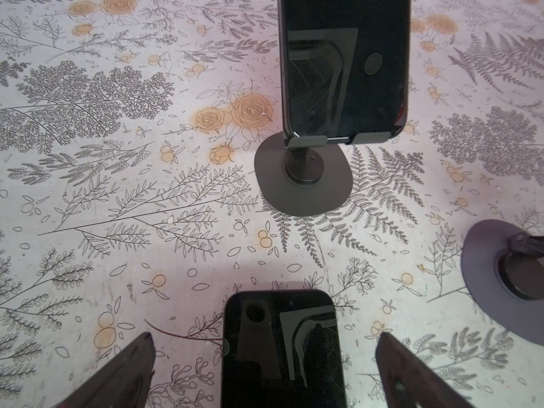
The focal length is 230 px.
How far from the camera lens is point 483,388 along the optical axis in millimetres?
137

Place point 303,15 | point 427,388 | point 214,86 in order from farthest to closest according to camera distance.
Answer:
point 214,86 > point 303,15 > point 427,388

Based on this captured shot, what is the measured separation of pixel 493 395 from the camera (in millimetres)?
136

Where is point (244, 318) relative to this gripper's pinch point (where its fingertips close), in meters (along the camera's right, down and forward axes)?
(-0.016, 0.014, 0.047)

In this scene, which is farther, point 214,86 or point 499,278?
point 214,86

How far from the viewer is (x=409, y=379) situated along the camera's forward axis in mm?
67

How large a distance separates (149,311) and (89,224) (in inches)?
3.00

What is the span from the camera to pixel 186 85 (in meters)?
0.223

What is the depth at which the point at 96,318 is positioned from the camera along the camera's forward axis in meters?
0.138

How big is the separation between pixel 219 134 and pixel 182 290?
124 millimetres

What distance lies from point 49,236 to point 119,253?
0.169ft

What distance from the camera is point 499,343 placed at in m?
0.148

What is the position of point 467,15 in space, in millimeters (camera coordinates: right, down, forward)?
(250, -225, 304)

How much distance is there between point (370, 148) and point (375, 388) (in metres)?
0.168

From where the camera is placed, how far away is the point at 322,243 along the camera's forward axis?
168mm

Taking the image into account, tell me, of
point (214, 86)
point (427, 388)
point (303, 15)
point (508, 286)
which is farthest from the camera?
point (214, 86)

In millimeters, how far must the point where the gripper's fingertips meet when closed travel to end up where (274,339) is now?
50

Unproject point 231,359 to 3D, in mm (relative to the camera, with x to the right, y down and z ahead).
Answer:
(-24, 87, 132)

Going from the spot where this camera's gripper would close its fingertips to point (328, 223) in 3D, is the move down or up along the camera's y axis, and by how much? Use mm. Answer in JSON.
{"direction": "up", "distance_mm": 39}

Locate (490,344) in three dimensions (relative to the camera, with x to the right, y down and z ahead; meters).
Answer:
(0.142, 0.085, 0.148)

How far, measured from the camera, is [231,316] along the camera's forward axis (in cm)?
14.1

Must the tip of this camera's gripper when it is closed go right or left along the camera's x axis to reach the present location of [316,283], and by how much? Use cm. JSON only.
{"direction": "right", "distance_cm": 3.2}

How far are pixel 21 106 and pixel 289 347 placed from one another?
0.291 meters

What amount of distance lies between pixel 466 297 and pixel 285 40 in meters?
0.193

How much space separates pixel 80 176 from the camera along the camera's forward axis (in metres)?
0.177

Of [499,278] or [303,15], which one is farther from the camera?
[499,278]
